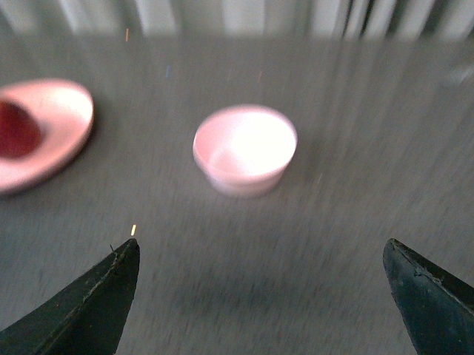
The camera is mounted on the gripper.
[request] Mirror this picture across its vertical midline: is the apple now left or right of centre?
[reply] Right.
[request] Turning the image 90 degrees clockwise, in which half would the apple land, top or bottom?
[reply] Top.
